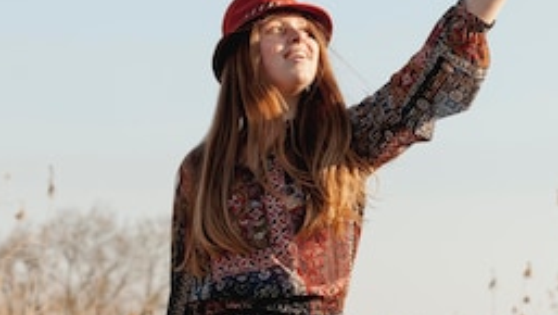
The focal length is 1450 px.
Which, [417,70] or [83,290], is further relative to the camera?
[83,290]

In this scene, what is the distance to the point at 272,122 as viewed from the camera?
11.4 ft

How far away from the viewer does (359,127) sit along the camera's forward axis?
346cm

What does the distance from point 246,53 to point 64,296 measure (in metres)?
5.80

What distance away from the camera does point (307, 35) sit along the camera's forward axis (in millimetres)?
3536

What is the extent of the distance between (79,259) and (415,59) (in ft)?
52.9

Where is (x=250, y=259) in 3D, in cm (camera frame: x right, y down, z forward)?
(-6, 23, 331)

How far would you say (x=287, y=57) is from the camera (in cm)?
351

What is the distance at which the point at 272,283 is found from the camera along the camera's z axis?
3.27 metres

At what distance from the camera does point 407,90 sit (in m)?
3.35

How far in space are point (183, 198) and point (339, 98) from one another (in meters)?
0.46

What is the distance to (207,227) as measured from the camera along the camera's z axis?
3359mm

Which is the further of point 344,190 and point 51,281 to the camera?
point 51,281

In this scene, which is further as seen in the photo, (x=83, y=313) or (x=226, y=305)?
(x=83, y=313)

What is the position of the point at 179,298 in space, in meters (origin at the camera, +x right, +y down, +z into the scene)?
(-0.24, 0.34, 3.50)

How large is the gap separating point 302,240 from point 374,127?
1.07ft

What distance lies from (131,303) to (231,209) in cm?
1619

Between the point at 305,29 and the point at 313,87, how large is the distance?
0.48 ft

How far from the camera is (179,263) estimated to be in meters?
3.50

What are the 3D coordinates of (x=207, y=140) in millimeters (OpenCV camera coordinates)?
(-176, -43, 3573)

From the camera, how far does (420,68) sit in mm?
3323
